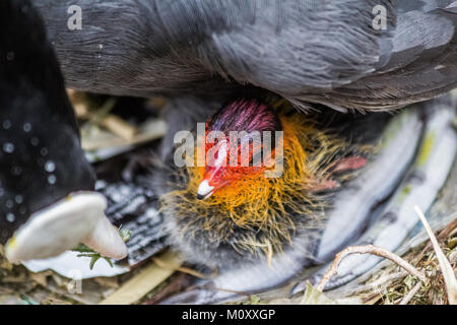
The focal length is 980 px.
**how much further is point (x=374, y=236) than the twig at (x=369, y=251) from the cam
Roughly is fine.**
Approx. 5 cm

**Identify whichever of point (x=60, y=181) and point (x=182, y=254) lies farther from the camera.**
Point (x=182, y=254)

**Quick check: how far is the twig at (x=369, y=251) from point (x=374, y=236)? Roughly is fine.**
Approx. 5 cm

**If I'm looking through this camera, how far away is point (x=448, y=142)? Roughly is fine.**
Approx. 36 cm

